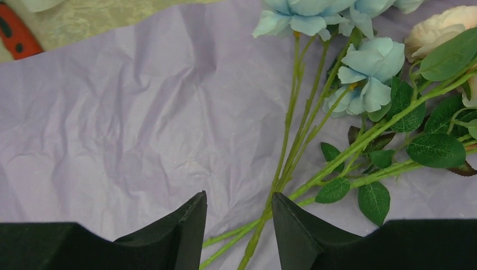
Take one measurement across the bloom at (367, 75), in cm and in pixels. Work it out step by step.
Real span ≈ 6.2 cm
Edge pixels: (352, 114), (383, 37)
Span in the image = sqrt((383 - 352)^2 + (114 - 37)^2) = 83 px
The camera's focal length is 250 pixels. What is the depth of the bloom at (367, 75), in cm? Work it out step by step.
Distance = focal length * real span / span in the image = 250 * 6.2 / 83 = 18.7 cm
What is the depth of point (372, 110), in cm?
18.7
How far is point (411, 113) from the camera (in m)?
0.195
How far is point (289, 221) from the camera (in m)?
0.095
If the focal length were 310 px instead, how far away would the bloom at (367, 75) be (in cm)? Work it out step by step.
Distance = focal length * real span / span in the image = 310 * 6.2 / 83 = 23.2 cm
